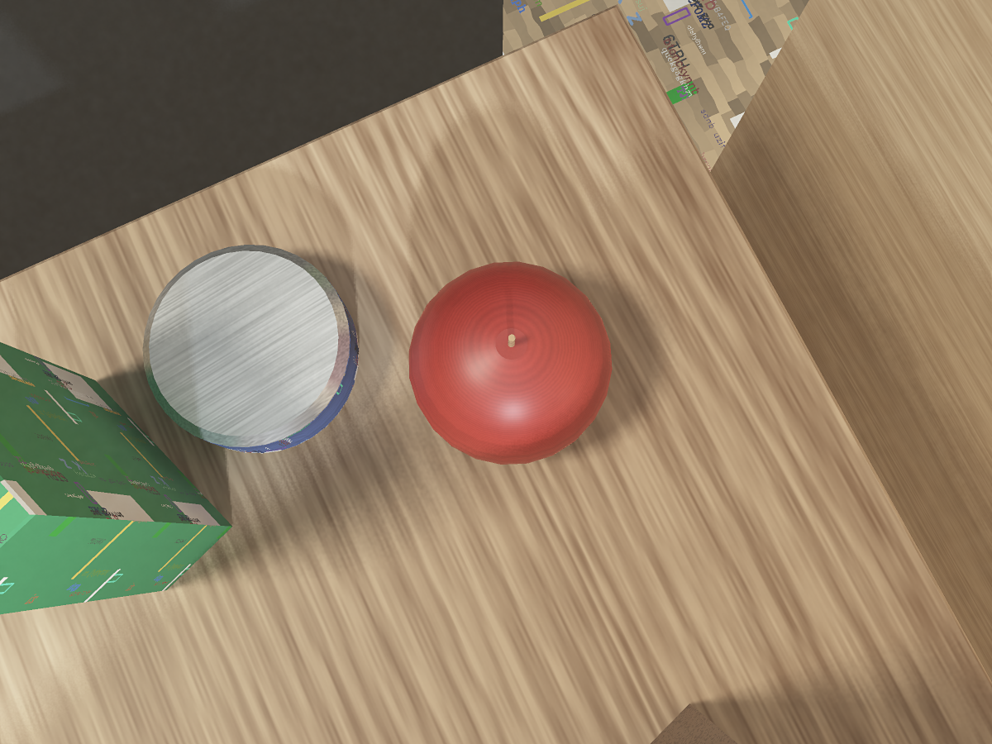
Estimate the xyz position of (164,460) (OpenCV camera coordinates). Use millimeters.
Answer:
(-140, 37, 400)

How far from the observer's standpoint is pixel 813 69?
0.61 m

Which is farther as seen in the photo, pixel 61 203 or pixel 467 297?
pixel 61 203

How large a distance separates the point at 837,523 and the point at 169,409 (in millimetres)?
284

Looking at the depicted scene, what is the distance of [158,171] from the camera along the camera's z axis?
68.4cm

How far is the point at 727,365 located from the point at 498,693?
0.564ft

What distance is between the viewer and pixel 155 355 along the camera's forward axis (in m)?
0.38

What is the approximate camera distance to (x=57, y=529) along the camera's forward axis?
9.84 inches

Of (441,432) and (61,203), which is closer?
(441,432)

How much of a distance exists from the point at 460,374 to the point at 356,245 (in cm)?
11.3

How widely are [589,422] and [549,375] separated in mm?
35

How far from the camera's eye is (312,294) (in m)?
0.39

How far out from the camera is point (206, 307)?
0.39 meters

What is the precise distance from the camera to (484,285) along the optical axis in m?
0.35

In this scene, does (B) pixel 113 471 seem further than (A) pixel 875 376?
No

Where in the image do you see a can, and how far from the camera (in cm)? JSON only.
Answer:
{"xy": [250, 349], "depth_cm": 38.3}

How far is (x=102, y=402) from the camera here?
0.39m

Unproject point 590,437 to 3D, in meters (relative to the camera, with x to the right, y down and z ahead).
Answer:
(0.041, 0.029, 0.411)
